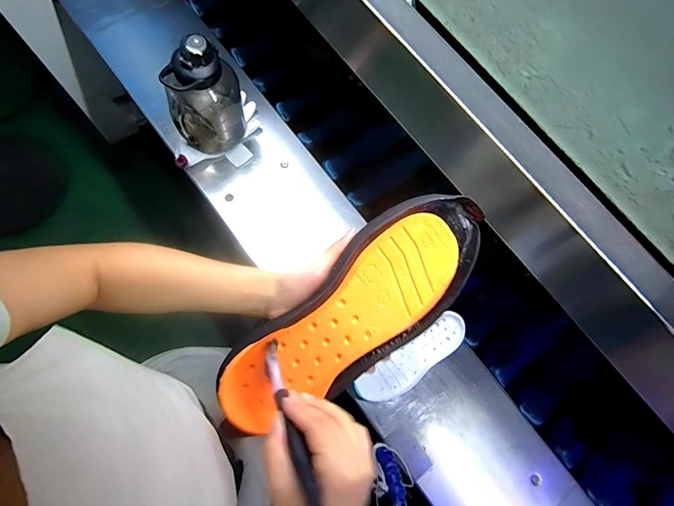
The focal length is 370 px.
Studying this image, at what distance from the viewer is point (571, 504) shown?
2.134ft

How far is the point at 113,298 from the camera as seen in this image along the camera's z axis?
1.143 ft

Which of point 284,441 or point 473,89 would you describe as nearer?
point 284,441

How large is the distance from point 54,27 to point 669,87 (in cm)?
127.8

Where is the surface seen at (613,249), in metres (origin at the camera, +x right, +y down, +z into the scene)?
(0.251, -0.003, 0.332)

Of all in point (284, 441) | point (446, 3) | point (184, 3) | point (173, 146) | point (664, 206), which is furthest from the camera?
point (184, 3)

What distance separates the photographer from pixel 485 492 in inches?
25.42

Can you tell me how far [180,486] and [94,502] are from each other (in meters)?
0.06

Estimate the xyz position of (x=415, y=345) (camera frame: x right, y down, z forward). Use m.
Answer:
(0.148, 0.174, 0.686)

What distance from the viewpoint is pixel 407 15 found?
0.40 meters

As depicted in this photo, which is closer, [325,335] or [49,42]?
[325,335]

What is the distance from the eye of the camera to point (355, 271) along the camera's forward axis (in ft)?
1.20

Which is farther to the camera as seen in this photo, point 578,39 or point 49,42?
point 49,42

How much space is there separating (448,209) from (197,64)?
478 millimetres

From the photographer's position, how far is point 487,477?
0.65m

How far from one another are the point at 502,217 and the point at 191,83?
68.0 cm

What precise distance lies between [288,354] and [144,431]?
0.15 m

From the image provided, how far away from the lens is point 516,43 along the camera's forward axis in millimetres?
397

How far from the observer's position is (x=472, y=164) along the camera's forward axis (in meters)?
0.90

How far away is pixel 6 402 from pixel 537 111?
1.558ft

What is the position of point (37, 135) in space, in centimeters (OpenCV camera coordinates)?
(-108.7, -42.5, 132.5)

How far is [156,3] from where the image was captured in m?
0.88

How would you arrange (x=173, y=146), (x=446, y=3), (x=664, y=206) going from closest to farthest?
(x=664, y=206) < (x=446, y=3) < (x=173, y=146)
